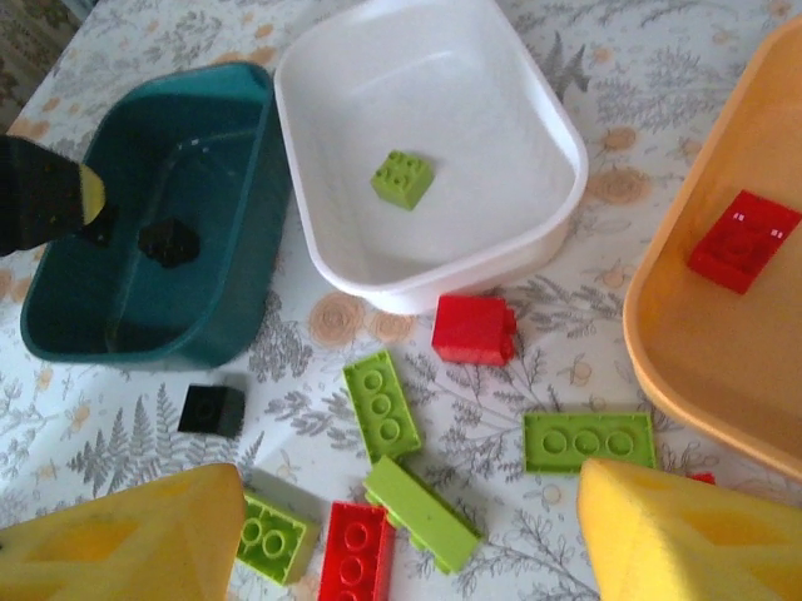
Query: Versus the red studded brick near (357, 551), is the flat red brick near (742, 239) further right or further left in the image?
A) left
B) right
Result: B
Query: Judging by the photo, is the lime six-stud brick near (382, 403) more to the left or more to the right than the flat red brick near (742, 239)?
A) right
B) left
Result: B
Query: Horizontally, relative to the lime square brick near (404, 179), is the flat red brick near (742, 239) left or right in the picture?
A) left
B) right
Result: B
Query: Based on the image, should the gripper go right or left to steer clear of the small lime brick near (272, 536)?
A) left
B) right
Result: B
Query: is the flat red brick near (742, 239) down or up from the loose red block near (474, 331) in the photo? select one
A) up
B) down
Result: A
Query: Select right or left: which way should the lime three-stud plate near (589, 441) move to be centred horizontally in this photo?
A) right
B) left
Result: B
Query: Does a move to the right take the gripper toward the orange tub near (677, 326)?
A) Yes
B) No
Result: A
